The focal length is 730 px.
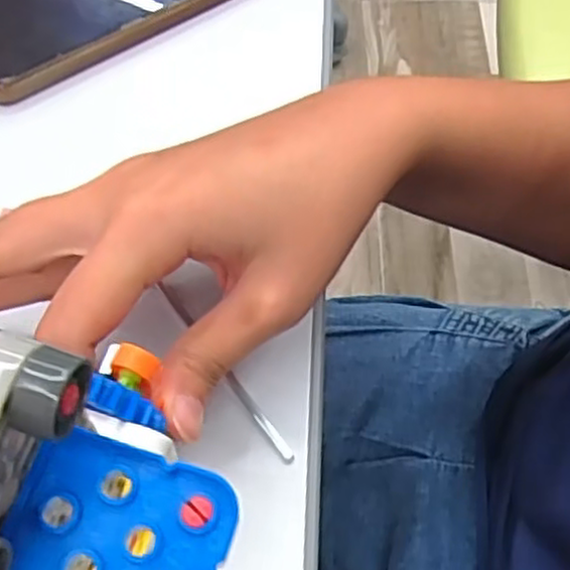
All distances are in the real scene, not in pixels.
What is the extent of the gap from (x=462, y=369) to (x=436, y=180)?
0.20 m

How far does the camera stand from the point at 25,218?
0.22m

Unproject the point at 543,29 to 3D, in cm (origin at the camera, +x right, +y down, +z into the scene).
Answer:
(26.7, -26.4, 77.7)

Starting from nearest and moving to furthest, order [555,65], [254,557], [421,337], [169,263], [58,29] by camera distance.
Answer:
[169,263], [254,557], [58,29], [421,337], [555,65]

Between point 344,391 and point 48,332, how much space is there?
272mm

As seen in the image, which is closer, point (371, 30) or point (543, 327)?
point (543, 327)

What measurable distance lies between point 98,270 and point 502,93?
0.17 meters

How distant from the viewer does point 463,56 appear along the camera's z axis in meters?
1.20

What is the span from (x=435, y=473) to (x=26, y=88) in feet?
0.94

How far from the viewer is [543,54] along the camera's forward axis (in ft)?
2.58

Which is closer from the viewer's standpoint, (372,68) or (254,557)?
(254,557)

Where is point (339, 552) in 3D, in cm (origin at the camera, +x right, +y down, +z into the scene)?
(3.2, 15.7, 42.3)

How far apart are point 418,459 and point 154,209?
263 millimetres

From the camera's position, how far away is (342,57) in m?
1.16

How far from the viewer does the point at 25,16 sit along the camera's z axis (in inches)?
12.87

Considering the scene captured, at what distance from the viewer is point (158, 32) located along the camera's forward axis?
0.34m

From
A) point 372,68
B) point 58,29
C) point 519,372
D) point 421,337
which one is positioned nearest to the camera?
point 58,29

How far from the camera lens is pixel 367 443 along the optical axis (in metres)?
0.42

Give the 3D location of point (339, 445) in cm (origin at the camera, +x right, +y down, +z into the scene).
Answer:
(3.1, 9.3, 41.7)

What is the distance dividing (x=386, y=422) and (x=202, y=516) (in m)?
0.33

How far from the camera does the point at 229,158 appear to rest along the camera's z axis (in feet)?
0.71

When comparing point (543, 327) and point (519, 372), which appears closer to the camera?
point (519, 372)

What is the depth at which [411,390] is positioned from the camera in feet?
1.43
